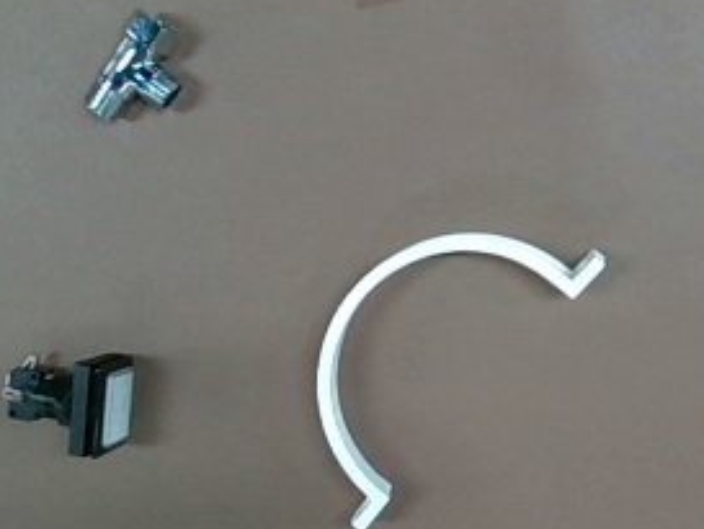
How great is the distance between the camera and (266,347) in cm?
56.9

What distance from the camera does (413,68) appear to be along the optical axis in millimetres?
542

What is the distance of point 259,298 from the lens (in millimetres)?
567

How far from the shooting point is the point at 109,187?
0.572m

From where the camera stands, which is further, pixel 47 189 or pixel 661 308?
pixel 47 189

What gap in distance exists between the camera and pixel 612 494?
55.1cm

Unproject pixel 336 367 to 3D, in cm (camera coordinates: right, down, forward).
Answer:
(-0.6, 5.7, 56.2)

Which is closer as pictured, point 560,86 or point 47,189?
point 560,86

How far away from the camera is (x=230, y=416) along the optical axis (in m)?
0.576

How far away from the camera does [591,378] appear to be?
21.50 inches

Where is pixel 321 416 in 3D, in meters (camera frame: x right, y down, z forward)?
(-0.015, 0.082, 0.552)

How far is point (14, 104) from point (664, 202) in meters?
0.354

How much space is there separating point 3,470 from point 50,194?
157mm

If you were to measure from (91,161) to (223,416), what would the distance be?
15.6 centimetres

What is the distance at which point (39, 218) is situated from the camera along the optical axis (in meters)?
0.579

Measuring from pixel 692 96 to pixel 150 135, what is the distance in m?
0.294

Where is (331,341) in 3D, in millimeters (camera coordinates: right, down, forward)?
(-9, 42, 552)

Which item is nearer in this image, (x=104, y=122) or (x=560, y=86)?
(x=560, y=86)

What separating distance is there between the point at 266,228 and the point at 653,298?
21.6 centimetres

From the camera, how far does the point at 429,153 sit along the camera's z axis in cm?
54.6

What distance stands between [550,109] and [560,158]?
0.089 ft
